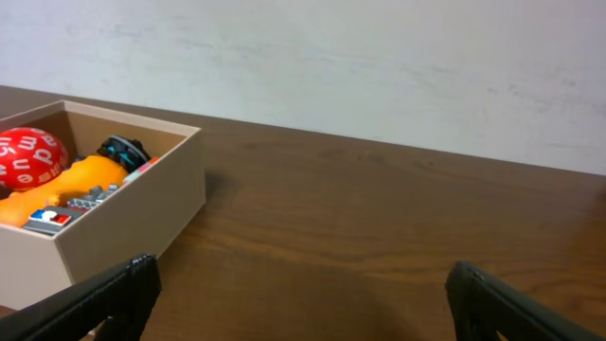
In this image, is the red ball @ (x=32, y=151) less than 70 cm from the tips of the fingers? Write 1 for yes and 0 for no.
1
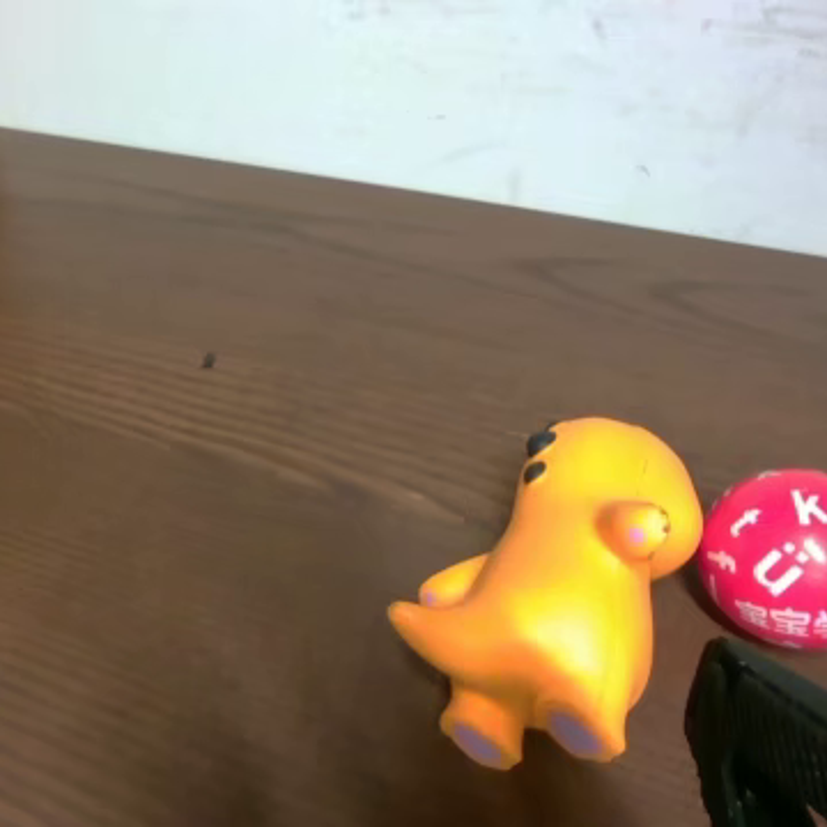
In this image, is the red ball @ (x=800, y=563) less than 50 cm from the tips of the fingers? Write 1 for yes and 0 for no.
1
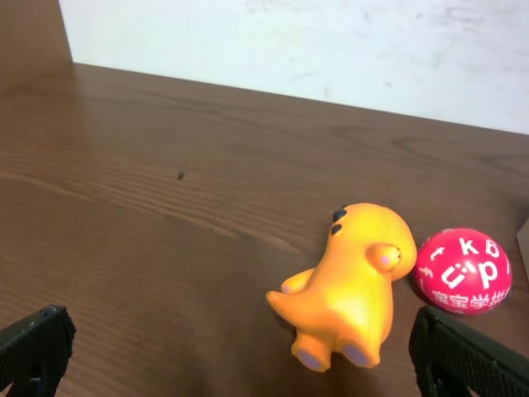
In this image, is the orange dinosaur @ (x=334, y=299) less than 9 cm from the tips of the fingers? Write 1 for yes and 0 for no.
0
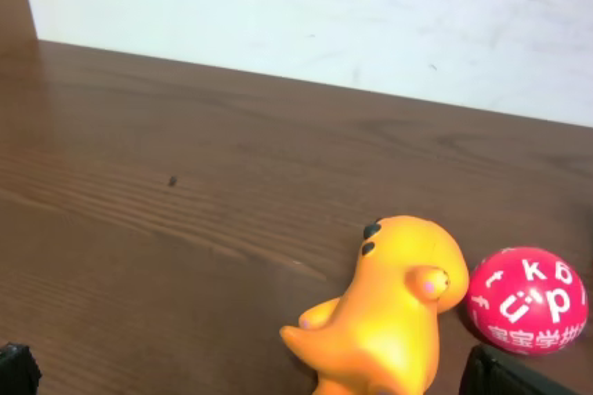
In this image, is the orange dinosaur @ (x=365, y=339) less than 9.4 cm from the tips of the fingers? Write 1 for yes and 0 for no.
0
